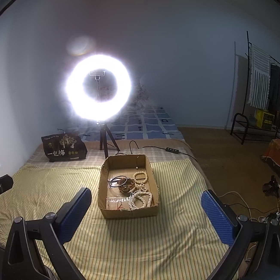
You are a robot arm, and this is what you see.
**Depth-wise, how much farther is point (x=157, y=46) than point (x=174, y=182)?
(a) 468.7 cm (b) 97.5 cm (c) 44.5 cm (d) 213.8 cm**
(b)

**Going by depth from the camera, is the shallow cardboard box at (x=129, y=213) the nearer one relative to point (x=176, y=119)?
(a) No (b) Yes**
(b)

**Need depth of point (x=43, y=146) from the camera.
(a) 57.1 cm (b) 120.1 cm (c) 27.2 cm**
(a)

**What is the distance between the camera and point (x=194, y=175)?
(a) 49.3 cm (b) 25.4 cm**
(a)

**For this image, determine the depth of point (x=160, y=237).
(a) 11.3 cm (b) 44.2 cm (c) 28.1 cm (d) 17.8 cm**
(c)

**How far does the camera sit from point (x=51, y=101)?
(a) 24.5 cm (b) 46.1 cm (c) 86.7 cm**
(c)

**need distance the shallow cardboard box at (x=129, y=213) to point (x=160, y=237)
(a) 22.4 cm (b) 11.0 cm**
(b)

